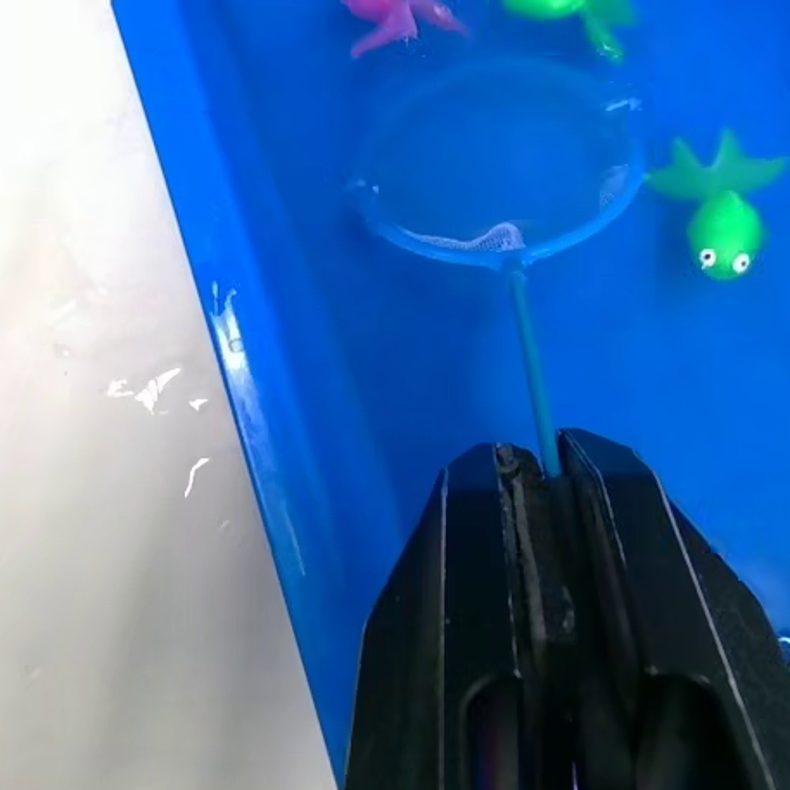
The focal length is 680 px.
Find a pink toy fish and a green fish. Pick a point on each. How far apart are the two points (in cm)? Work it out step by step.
Pink toy fish: pixel (388, 33), depth ≈ 17.3 cm
Green fish: pixel (725, 229), depth ≈ 15.5 cm
Offset in the image plane ≈ 9.8 cm
Depth offset = 17.3 - 15.5 = 1.8 cm
Total distance = √(offset in the image plane² + depth offset²) = √(9.8² + 1.8²) = 10.0 cm
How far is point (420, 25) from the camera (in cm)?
17.6
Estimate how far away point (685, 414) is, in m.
0.15
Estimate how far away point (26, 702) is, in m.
0.16
